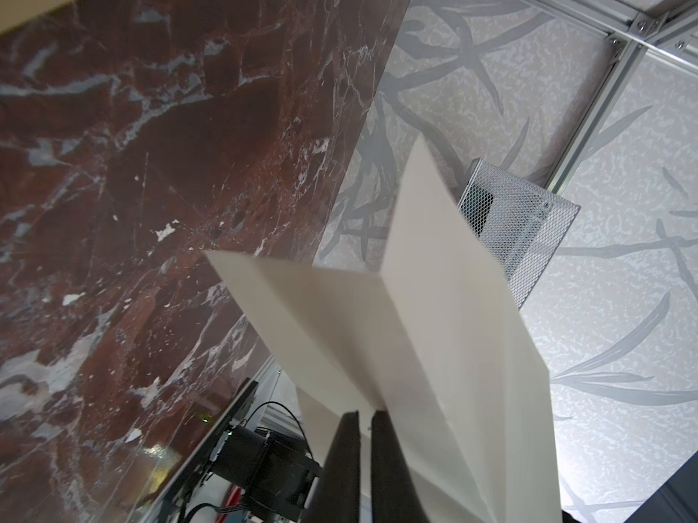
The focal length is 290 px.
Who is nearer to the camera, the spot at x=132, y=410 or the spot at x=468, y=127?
The spot at x=132, y=410.
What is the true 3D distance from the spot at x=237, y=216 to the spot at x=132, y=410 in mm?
146 mm.
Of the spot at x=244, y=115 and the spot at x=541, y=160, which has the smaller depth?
The spot at x=244, y=115.
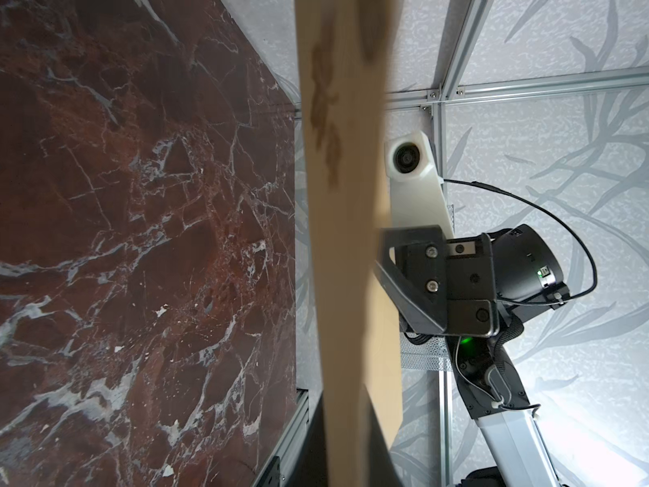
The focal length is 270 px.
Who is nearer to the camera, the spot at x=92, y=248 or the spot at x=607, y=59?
The spot at x=92, y=248.
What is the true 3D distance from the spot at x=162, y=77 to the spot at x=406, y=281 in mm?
326 mm.
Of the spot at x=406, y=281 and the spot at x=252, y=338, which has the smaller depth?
The spot at x=406, y=281.
